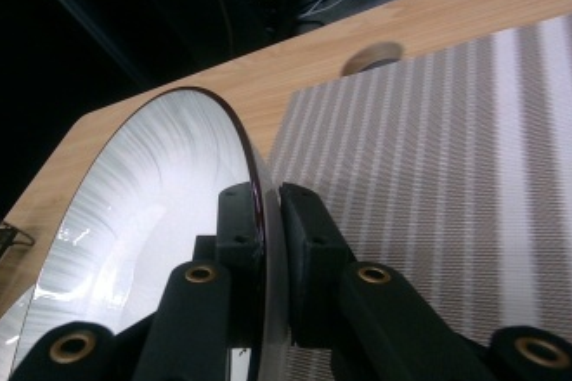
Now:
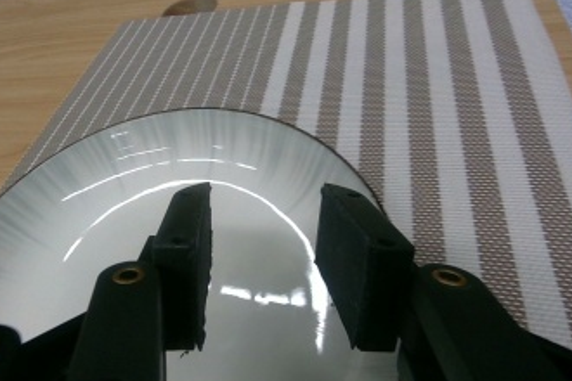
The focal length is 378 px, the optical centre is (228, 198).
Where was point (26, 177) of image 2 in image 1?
hidden
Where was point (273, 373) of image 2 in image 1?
out of view
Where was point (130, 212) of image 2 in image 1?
hidden
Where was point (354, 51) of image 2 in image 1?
out of view
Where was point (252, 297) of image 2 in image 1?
out of view
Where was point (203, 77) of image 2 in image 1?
[406, 143]
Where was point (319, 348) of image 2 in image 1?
out of view
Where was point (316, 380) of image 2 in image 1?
out of view
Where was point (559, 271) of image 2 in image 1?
out of view
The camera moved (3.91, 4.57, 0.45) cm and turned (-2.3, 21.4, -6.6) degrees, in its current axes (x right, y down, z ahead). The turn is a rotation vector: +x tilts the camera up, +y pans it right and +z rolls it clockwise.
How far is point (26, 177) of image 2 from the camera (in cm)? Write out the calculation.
Match in image 1: hidden, so can't triangulate
Depth ≈ 17.8 cm
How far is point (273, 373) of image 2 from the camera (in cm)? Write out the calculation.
Match in image 1: out of view, so can't triangulate
Depth ≈ 13.2 cm
